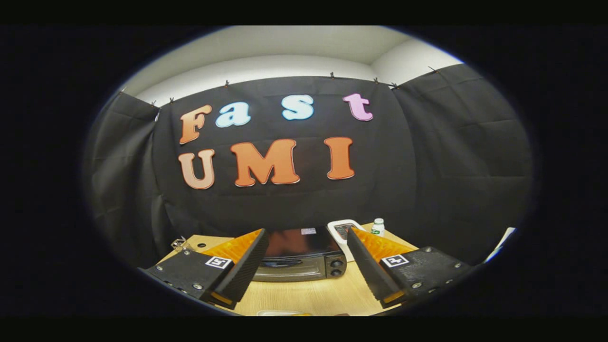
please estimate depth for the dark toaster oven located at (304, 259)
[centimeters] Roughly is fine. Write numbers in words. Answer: Thirty-nine centimetres.
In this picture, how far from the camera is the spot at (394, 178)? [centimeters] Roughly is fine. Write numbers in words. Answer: Ninety-two centimetres.
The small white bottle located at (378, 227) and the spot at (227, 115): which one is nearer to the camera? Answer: The small white bottle located at (378, 227).
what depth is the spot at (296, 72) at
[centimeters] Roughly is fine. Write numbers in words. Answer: Ninety-two centimetres.
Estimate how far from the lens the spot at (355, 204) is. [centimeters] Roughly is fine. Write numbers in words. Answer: Ninety-two centimetres.
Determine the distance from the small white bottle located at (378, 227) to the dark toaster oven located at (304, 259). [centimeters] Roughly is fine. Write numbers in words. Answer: Thirty-seven centimetres.
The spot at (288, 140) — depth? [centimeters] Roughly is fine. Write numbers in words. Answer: Eighty-six centimetres.
